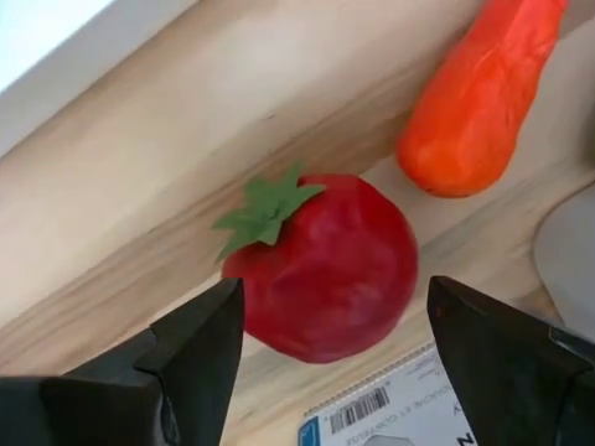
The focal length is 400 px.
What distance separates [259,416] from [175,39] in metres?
0.18

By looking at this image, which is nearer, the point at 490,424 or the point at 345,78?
the point at 490,424

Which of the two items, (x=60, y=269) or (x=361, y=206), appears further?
(x=60, y=269)

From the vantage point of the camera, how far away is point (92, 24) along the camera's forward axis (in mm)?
107

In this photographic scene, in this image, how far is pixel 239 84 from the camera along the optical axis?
0.16 m

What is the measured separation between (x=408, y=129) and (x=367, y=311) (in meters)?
0.07

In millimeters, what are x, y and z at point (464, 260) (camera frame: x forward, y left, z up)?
(187, -78, -18)

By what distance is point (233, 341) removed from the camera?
0.09 m

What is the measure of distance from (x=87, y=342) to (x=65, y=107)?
10.8 cm

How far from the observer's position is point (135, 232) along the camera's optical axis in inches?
6.97

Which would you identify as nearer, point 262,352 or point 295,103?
point 295,103

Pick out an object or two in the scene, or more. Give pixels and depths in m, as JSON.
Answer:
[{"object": "worktop", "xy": [98, 212], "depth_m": 0.174}, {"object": "red tomato", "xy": [326, 268], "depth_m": 0.124}]

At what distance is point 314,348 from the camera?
13.0 cm

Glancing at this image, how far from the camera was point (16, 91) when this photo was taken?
4.40 inches

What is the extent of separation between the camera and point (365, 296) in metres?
0.13

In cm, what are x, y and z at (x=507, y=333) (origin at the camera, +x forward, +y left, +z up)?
(7.2, -3.8, -2.0)

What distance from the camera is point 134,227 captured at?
0.18 meters

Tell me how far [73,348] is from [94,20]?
15.2 cm
